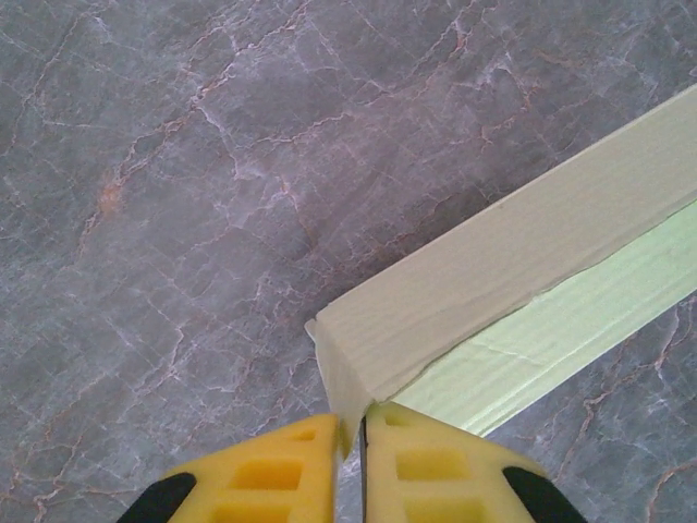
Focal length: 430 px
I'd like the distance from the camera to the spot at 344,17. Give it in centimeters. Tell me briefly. 21.7cm from the camera.
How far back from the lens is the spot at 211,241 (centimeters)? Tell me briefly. I'd say 21.3cm.
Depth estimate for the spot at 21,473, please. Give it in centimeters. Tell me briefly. Looks like 20.6cm.
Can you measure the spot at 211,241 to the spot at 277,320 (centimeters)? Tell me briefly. About 5.1cm.
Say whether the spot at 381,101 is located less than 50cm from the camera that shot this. yes
